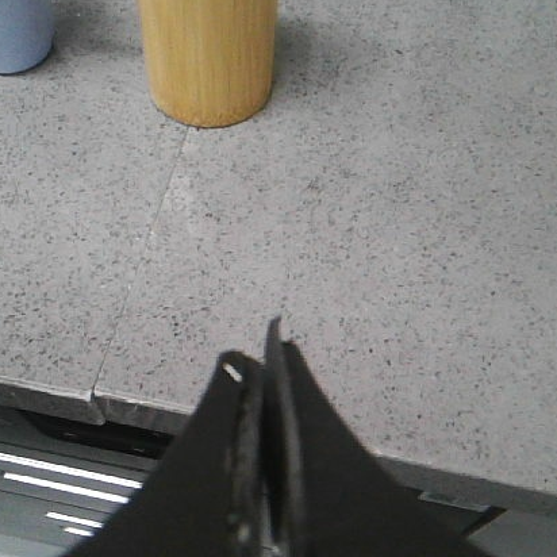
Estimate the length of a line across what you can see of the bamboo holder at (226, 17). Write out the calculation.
Actual size: about 7.5 cm
Opposite edges: (141, 17), (276, 17)
Size in the image = 276 - 141 = 135 px
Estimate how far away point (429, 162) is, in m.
0.401
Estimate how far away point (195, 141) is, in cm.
40.9
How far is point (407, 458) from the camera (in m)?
0.300
